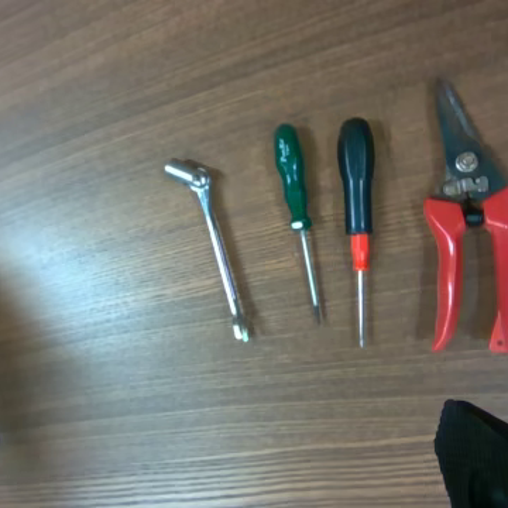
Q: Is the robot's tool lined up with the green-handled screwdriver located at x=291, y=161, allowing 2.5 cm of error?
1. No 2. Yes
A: 1
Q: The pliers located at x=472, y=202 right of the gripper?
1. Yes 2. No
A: 1
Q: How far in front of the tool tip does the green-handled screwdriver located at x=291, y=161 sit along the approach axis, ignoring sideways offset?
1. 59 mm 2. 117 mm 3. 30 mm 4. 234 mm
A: 4
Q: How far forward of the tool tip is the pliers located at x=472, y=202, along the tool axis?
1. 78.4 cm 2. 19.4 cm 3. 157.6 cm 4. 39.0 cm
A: 2
